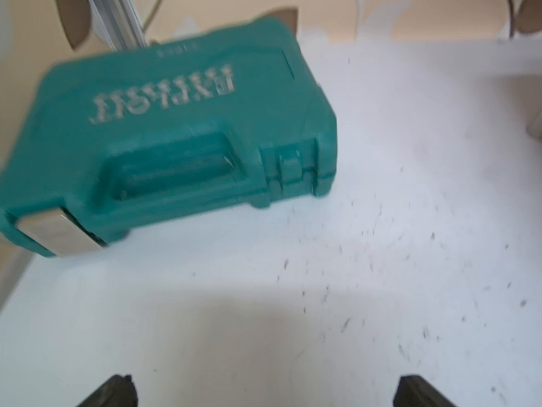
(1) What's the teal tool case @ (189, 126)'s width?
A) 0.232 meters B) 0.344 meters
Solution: A
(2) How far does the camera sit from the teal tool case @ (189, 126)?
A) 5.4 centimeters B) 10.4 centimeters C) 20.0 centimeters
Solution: C
